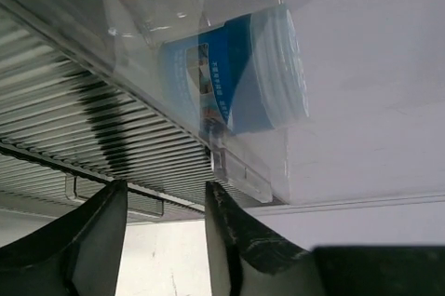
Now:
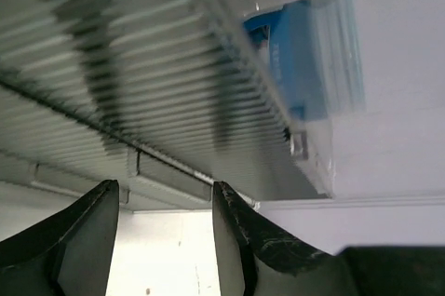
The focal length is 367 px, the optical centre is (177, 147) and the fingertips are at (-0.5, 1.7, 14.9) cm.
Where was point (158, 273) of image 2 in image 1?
[132, 285]
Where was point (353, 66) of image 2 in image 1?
[290, 78]
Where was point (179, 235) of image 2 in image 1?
[152, 245]
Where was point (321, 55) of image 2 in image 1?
[259, 70]
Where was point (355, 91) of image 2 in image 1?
[295, 102]
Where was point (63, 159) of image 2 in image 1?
[8, 185]
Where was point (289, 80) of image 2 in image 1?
[229, 95]
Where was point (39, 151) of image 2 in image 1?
out of view
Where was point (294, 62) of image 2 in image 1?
[233, 78]
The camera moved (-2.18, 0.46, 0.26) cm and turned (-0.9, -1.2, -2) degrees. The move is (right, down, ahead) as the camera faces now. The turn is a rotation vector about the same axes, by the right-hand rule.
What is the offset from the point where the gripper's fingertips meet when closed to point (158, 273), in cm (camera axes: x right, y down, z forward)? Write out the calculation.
Same point in image 1: (132, 285)
Lens distortion: small
With the camera's turn undone = (132, 285) rotated by (0.9, 1.2, 2) degrees = (135, 277)
Parallax in x = 135 - 158 = -23 px
Pixels from centre = 135 - 177 = -42 px
Depth = (focal length * move right - pixels from centre * move ahead) / parallax = (367 * (-2.18) - (-42) * 0.26) / (-23) = (-800.06 - (-10.92)) / (-23) = -789.14 / (-23) = 34.3 cm
Right of the camera = (x - centre x) * depth / focal length = (158 - 177) * 34.3 / 367 = -1.8 cm
Down from the camera = (y - centre y) * depth / focal length = (273 - 147) * 34.3 / 367 = 11.8 cm
Offset = (right, down, depth) - fingertips = (-1.8, 11.8, 34.3) - (-0.5, 1.7, 14.9) = (-1.3, 10.1, 19.4) cm
Between the fingers? no
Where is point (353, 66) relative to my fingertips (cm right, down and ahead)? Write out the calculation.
Same point in image 1: (290, 78)
Lens distortion: small
With the camera's turn undone = (290, 78) rotated by (0.9, 1.2, 2) degrees = (301, 76)
Parallax in x = 301 - 353 = -52 px
Pixels from centre = 301 - 177 = 124 px
Depth = (focal length * move right - pixels from centre * move ahead) / parallax = (367 * (-2.18) - 124 * 0.26) / (-52) = (-800.06 - 32.24) / (-52) = -832.3 / (-52) = 16.0 cm
Right of the camera = (x - centre x) * depth / focal length = (353 - 177) * 16.0 / 367 = 7.7 cm
Down from the camera = (y - centre y) * depth / focal length = (66 - 147) * 16.0 / 367 = -3.5 cm
Offset = (right, down, depth) - fingertips = (7.7, -3.5, 16.0) - (-0.5, 1.7, 14.9) = (8.2, -5.2, 1.1) cm
Between the fingers? no
